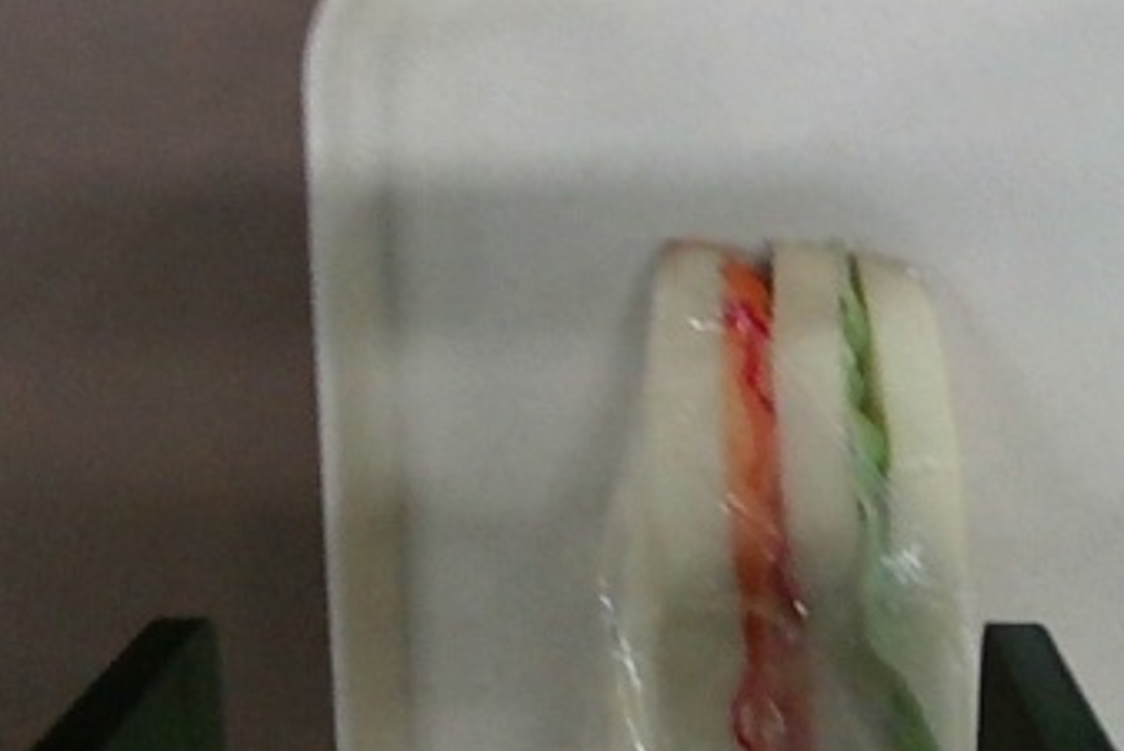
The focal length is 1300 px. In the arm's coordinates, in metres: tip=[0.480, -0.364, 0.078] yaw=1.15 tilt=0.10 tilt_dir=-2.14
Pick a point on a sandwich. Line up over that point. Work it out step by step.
Sandwich: at (785, 542)
Spot straight below the gripper: (646, 539)
Offset right in the picture ≈ 0.022 m
Offset up in the picture ≈ 0.001 m
Picture right, in the arm's axes = (cos(yaw), sin(yaw)) = (cos(1.15), sin(1.15)) = (0.408, 0.913)
Picture up, in the arm's axes = (-sin(yaw), cos(yaw)) = (-0.913, 0.408)
Move = offset right × picture right + offset up × picture up = 0.022 × (0.408, 0.913) + 0.001 × (-0.913, 0.408) = (0.008, 0.020) m
Goal = tip + move = (0.480, -0.364) + (0.008, 0.020) = (0.488, -0.344) m
Distance to move = √(0.008² + 0.020²) = 0.022 m
Lined up before the move (within 0.02 m)? 0.022 ≥ 0.02, so no
